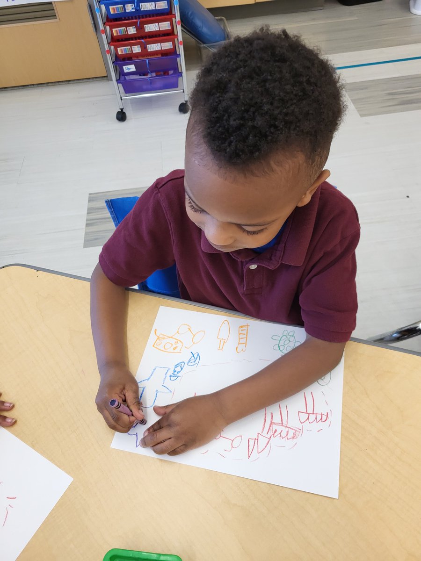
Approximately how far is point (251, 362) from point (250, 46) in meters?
0.42

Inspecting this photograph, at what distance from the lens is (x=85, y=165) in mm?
1914

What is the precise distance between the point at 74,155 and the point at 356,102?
4.69ft

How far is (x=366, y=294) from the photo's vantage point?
54.0 inches

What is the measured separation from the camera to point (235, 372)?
617mm

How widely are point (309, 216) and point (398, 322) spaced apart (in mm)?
904

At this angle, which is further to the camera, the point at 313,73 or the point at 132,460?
the point at 132,460

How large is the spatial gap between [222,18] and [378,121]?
1212 millimetres

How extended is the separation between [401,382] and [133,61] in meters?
1.85

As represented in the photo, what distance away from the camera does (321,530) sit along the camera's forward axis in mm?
480

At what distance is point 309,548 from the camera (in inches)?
18.5

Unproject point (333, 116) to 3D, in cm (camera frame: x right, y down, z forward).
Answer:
(13, -17, 43)

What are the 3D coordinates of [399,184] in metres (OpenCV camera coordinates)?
(0.78, -0.39, 1.67)

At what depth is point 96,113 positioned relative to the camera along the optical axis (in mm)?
2188

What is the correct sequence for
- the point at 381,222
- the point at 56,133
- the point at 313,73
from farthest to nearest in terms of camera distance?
the point at 56,133, the point at 381,222, the point at 313,73

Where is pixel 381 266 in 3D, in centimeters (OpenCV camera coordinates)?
(61, -5, 144)

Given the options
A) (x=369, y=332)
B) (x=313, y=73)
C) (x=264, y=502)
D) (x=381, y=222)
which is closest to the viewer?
(x=313, y=73)

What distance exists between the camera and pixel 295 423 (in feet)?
1.86

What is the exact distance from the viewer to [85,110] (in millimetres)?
2217

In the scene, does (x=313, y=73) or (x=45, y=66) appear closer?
(x=313, y=73)

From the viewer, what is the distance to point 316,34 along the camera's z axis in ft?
8.23

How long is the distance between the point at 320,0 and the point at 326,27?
337 millimetres

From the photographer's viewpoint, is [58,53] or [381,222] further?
[58,53]
